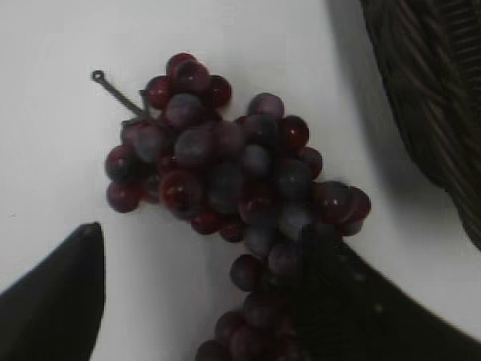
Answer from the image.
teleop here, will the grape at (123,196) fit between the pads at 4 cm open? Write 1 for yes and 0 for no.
1

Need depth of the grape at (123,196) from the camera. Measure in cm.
approximately 22.2 cm

